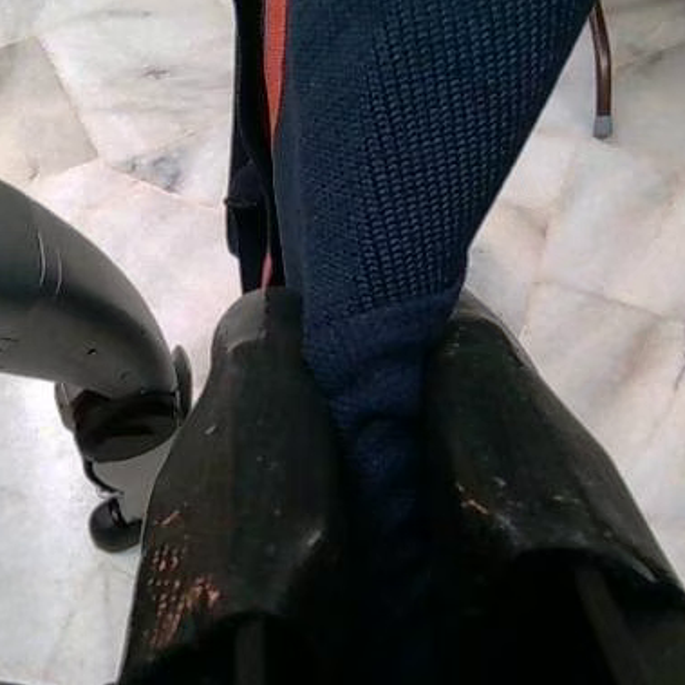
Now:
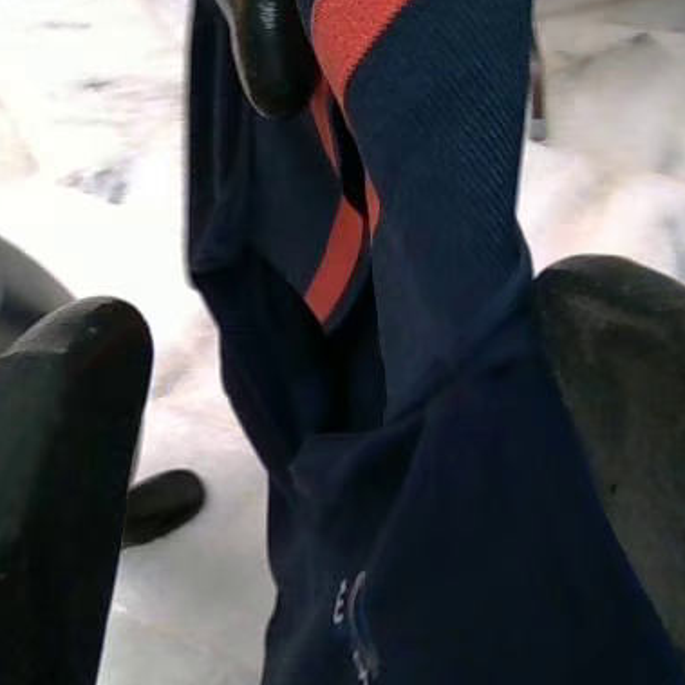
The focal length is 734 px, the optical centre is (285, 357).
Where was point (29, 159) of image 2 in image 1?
[89, 145]
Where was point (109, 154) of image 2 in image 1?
[166, 142]
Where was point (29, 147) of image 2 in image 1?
[89, 133]
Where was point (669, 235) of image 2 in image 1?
out of view
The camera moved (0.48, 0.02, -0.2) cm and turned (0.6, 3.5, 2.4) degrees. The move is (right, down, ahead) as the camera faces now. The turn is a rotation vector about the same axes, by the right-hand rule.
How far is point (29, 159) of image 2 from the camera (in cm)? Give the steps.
Same point in image 1: (89, 145)
Lens distortion: small
Without the rotation = (89, 145) rotated by (-0.6, -3.5, -2.4) degrees = (32, 159)
Parallax in x = 32 - 29 = 3 px, too small to triangulate
Depth ~ 111.0 cm
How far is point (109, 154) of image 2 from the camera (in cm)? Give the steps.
Same point in image 1: (166, 142)
Lens distortion: small
Without the rotation = (166, 142) rotated by (-0.6, -3.5, -2.4) degrees = (111, 154)
Parallax in x = 111 - 109 = 2 px, too small to triangulate
Depth ~ 111.0 cm
